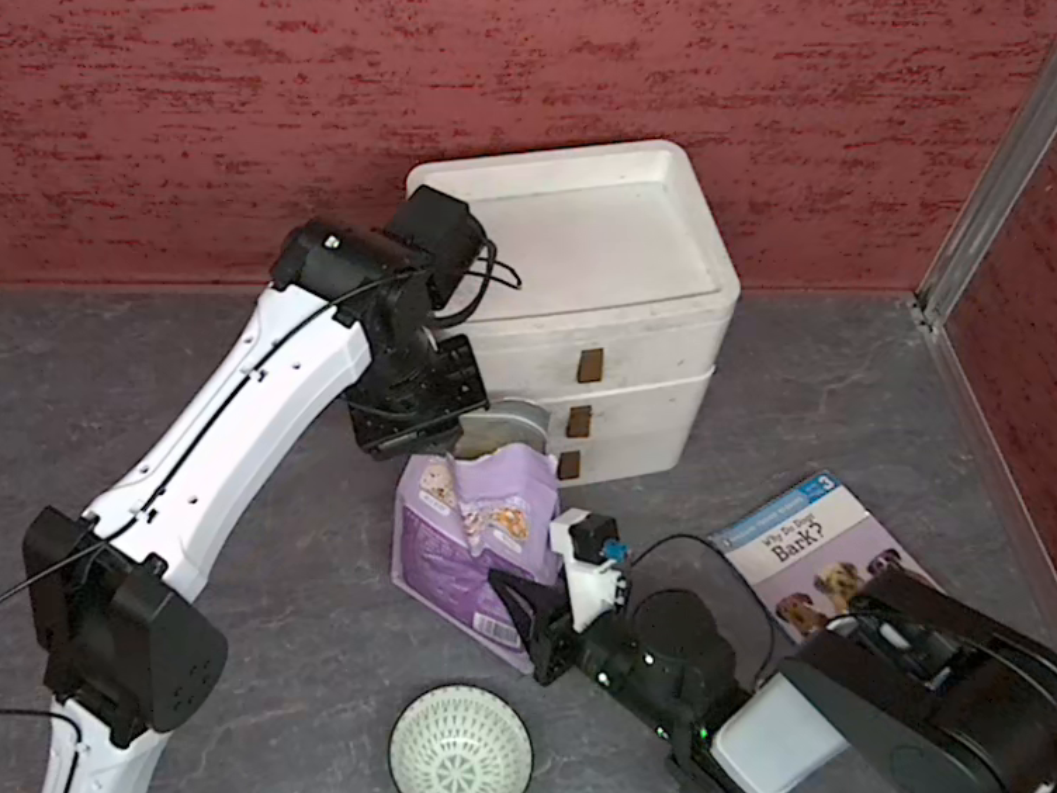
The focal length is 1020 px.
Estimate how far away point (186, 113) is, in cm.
107.0
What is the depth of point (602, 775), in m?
0.873
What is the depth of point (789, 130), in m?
1.092
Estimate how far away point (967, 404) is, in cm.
120.6
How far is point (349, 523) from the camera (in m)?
1.028
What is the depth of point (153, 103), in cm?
106.5
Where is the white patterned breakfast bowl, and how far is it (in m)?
(460, 755), 0.870 m
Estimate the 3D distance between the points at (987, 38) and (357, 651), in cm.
85.7
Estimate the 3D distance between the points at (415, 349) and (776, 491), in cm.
54.4
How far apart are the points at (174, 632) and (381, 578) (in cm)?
48.0
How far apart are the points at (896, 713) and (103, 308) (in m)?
0.969
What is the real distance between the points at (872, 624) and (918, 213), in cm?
75.7
